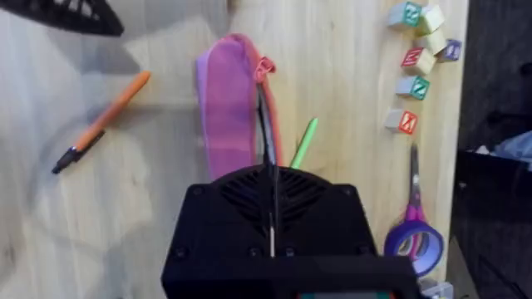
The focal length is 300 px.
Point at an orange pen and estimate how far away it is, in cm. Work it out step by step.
Position in the image: (95, 132)
Opposite edges: (57, 173), (150, 72)
Span in the image = √((150 − 57)² + (173 − 72)²) = 137 px
Actual span ≈ 14.4 cm
Distance from the camera = focal length × actual span / span in the image = 300 × 14.4 / 137 = 31.5 cm
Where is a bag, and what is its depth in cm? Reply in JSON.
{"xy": [233, 69], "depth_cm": 30.6}
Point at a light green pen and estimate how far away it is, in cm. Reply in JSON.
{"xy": [311, 128], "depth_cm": 42.2}
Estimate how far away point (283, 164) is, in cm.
42.0
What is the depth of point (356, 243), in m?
0.13
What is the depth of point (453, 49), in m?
0.46
